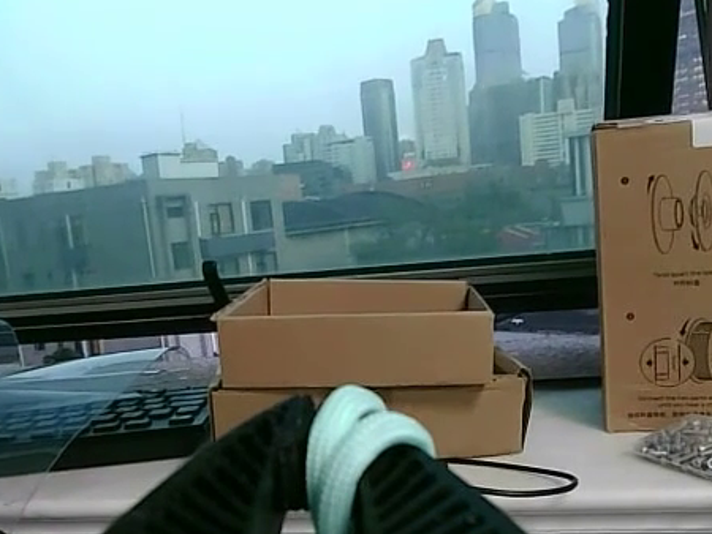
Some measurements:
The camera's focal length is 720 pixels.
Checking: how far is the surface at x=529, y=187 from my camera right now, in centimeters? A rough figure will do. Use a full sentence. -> The surface at x=529, y=187 appears at a camera distance of 69cm.
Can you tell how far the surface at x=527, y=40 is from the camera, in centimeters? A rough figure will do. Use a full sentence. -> The surface at x=527, y=40 has a depth from the camera of 65cm.
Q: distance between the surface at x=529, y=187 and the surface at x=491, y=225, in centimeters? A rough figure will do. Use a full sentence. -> The straight-line distance between the surface at x=529, y=187 and the surface at x=491, y=225 is 5cm.
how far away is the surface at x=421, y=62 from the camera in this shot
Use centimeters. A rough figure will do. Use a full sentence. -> The depth at the surface at x=421, y=62 is 66cm.
